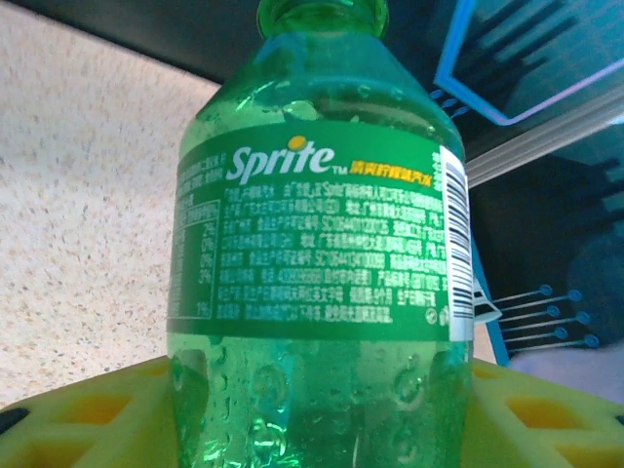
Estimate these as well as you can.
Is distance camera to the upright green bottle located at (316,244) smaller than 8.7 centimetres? Yes
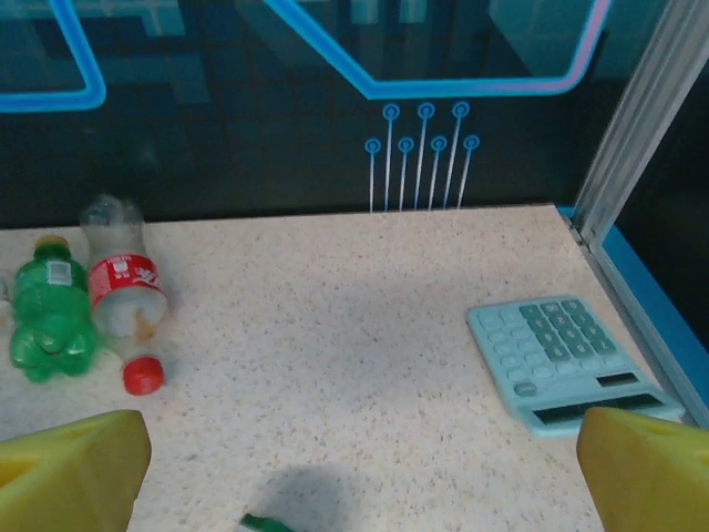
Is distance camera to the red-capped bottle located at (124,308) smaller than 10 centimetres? No
